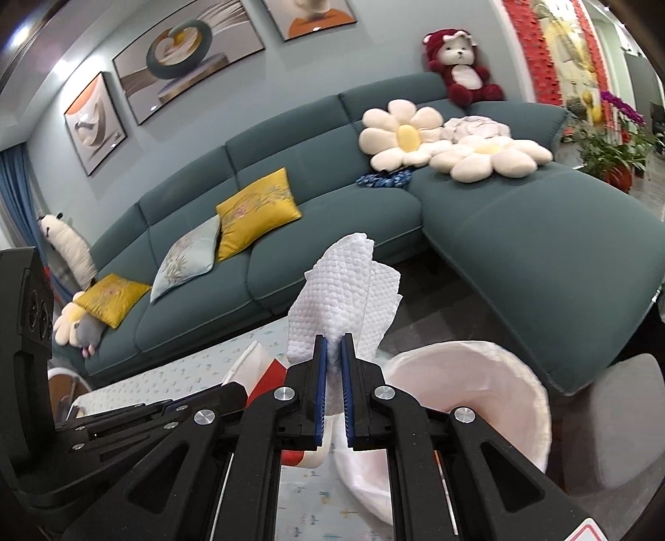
Of the cup located at (249, 366) and the teal corner sofa located at (540, 258), the one farther from the camera is the teal corner sofa.
Looking through the camera, the bin located at (478, 387) is about 0.327 m away.
The crumpled white paper towel located at (345, 283) sits 0.129 m from the camera.
